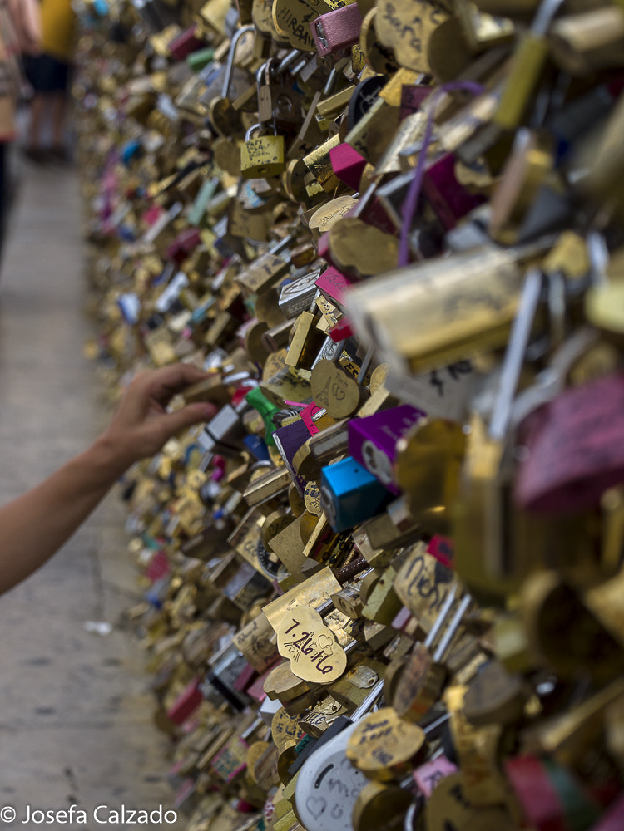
how wide would u say the blue padlock at (350, 494) is
A. 14.0 inches
B. 1.4 inches
C. 3.0 inches
D. 6.4 inches
-> B.
What's the distance from my viewpoint to the blue padlock at (350, 494)?
A. 25.5 inches
B. 12.8 inches
-> A.
The green padlock at (264, 412) vs the yellow lock tag at (310, 646), which is nearer the lens?
A. the yellow lock tag
B. the green padlock
-> A.
Estimate the distance between the camera and the purple padlock at (381, 440).
A. 24.6 inches
B. 17.3 inches
-> A.
